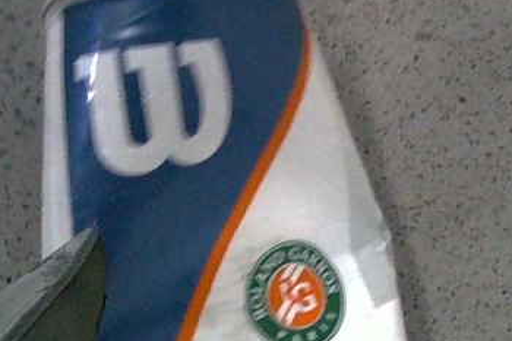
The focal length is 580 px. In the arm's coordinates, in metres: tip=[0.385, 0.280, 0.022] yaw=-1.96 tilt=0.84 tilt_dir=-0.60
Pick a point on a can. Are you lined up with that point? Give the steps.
Can: pixel (190, 198)
Spot straight below the gripper: (274, 262)
Gap right in the image ≈ -0.022 m
Gap up in the image ≈ 0.015 m
Image right, in the arm's axes = (cos(yaw), sin(yaw)) = (cos(-1.96), sin(-1.96)) = (-0.379, -0.925)
Image up, in the arm's axes = (-sin(yaw), cos(yaw)) = (0.925, -0.379)
Move = gap right × image right + gap up × image up = -0.022 × (-0.379, -0.925) + 0.015 × (0.925, -0.379) = (0.022, 0.015) m
New position = tip + move = (0.385, 0.280) + (0.022, 0.015) = (0.407, 0.295) m
Length of the move = √(0.022² + 0.015²) = 0.027 m
Lined up (within 0.02 m)? 0.027 ≥ 0.02, so no
